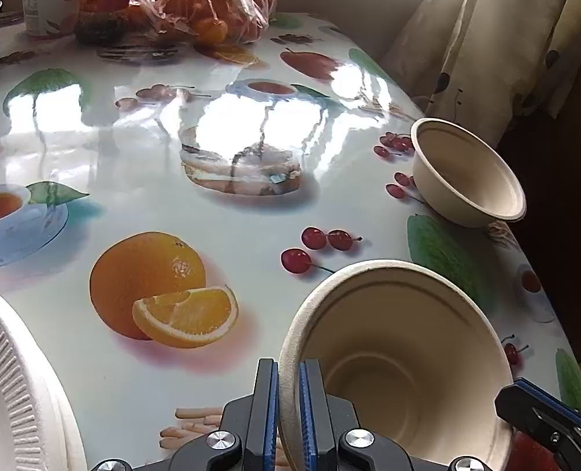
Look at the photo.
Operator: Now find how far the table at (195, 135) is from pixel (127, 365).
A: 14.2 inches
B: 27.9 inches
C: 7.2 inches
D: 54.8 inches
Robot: C
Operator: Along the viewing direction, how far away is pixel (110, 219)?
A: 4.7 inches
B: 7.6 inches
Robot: B
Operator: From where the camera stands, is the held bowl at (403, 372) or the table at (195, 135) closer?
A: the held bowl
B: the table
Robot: A
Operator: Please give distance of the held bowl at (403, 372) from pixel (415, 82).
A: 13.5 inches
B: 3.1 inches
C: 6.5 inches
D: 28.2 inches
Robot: D
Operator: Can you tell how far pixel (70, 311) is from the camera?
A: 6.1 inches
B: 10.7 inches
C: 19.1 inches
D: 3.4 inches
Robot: A
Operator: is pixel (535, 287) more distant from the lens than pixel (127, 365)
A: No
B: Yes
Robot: B
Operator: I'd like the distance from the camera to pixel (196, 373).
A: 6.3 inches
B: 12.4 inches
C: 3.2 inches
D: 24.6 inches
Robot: A
